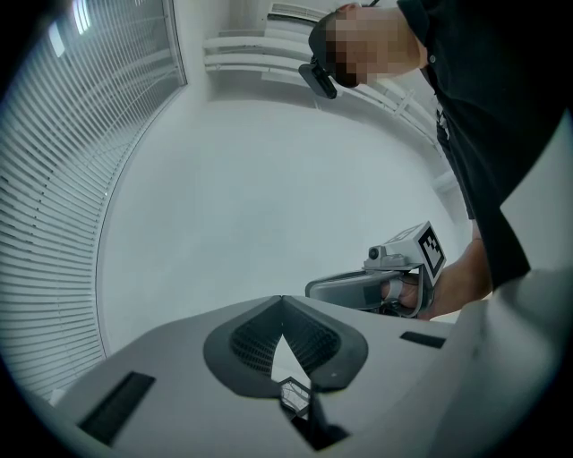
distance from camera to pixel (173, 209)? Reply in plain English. Pixel (173, 209) is at a depth of 57.1 centimeters.
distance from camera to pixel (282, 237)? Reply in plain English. Pixel (282, 237) is at a depth of 65.2 centimeters.
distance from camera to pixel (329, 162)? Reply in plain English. Pixel (329, 162) is at a depth of 84.7 centimeters.
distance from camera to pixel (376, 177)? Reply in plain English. Pixel (376, 177) is at a depth of 92.6 centimeters.
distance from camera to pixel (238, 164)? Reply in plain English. Pixel (238, 164) is at a depth of 70.8 centimeters.
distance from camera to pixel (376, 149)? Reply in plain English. Pixel (376, 149) is at a depth of 104.7 centimeters.
